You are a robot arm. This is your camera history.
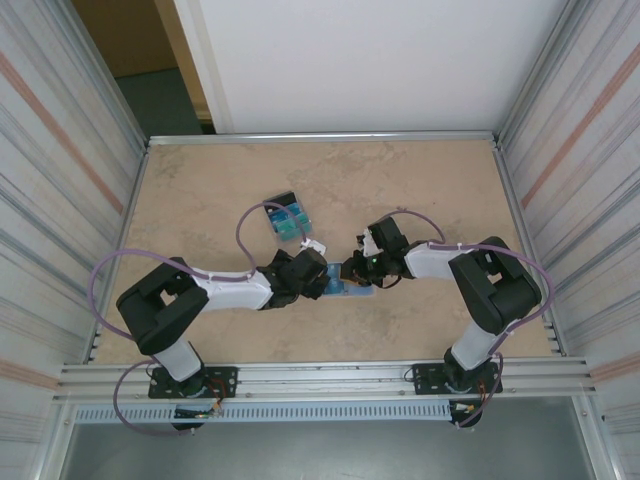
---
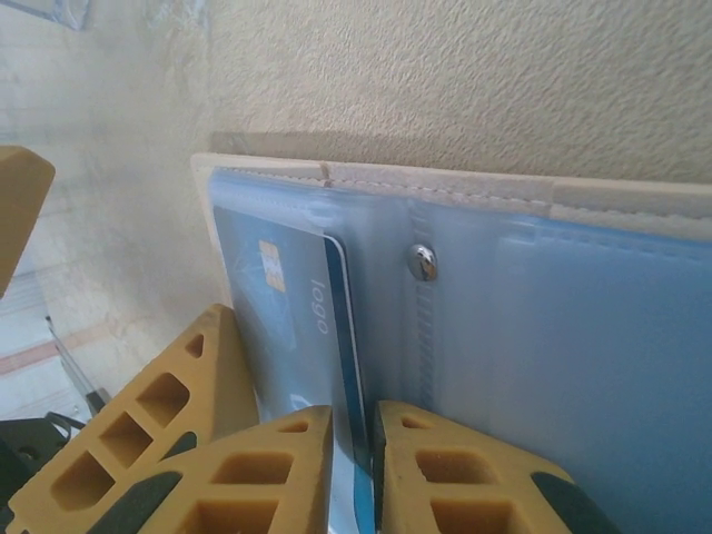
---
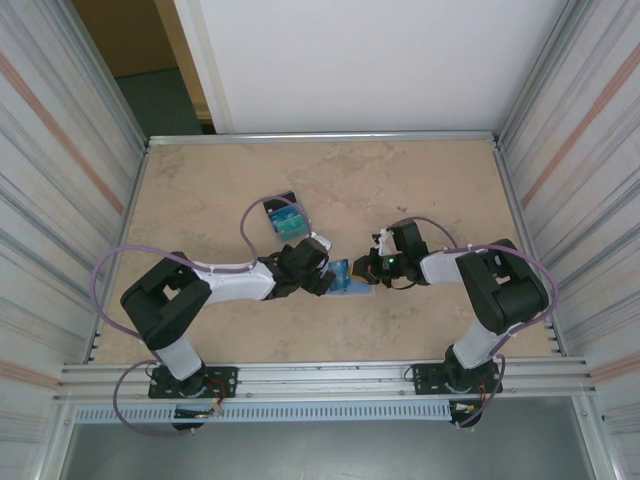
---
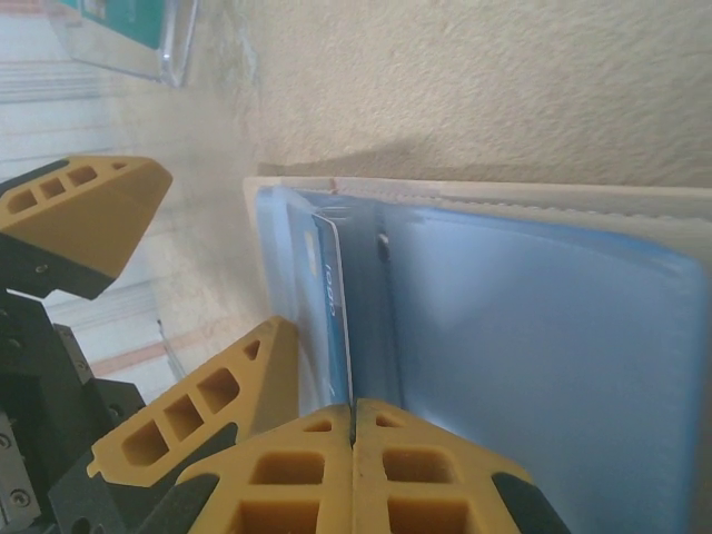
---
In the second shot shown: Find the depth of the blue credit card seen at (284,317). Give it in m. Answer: 0.104 meters.
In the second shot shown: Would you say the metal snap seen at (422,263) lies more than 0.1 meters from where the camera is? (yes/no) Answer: No.
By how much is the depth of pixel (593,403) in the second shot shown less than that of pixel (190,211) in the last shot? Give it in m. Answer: 0.224 meters.
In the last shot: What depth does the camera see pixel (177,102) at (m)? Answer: 0.244 meters.
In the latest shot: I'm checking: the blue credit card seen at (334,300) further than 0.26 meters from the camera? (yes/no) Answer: No.
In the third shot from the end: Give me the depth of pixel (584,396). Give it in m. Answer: 0.065 meters.
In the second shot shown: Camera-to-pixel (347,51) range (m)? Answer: 0.082 meters.
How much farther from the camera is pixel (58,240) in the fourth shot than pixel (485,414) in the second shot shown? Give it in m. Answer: 0.100 meters.
